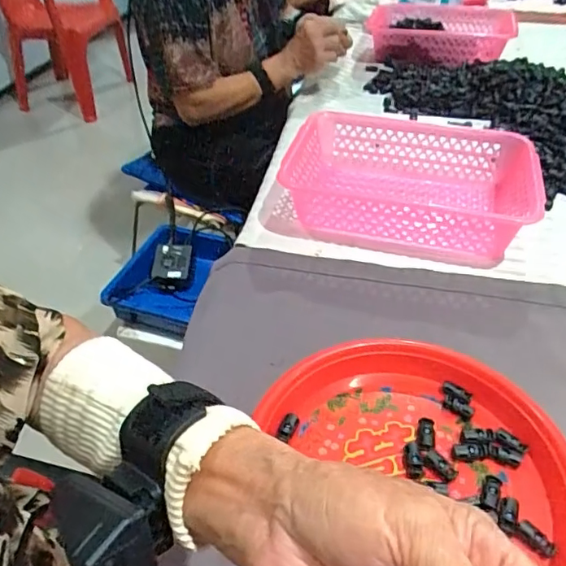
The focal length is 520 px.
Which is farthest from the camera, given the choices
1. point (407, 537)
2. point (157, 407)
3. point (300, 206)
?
point (300, 206)

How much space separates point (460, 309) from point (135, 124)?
2101 millimetres

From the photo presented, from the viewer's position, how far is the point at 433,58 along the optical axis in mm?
1148

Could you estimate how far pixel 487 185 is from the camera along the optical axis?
749 millimetres

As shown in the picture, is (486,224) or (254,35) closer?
(486,224)

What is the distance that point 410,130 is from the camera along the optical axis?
2.480 ft

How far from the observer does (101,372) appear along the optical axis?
0.293 meters

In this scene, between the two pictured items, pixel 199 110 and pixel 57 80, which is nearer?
pixel 199 110

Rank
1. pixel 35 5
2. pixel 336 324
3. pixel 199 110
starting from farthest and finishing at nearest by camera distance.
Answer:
pixel 35 5
pixel 199 110
pixel 336 324

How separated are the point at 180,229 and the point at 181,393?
0.906 meters

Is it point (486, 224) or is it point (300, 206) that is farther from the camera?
point (300, 206)

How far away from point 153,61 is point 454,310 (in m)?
0.712

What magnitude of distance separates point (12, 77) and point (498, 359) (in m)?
2.174

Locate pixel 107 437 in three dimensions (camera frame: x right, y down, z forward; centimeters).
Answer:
(-9.3, 8.2, 27.5)

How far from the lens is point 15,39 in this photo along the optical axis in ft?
6.488

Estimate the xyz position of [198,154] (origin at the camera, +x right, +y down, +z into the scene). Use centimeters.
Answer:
(-17.7, -27.1, 108.6)

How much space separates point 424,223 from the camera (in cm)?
61.8

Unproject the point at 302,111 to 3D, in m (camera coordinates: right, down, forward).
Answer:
(0.037, -0.315, 0.947)

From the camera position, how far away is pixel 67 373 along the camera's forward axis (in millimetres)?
294

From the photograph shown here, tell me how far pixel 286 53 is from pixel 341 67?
155 millimetres

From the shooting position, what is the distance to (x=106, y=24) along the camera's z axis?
2.226 m

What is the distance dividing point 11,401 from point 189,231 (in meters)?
0.867

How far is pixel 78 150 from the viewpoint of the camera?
2103 millimetres
